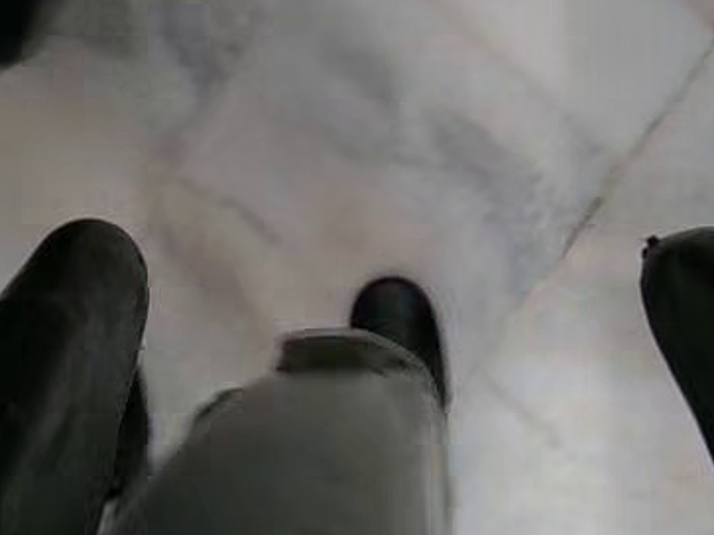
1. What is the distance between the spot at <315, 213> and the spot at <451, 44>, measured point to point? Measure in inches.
About 6.5 in
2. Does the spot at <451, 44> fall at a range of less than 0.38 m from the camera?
No
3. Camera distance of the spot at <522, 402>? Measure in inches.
About 24.2 in
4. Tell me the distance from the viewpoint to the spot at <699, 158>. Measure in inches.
About 23.4 in
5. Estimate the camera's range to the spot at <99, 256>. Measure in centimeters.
About 9.2 cm
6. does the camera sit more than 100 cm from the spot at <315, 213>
No
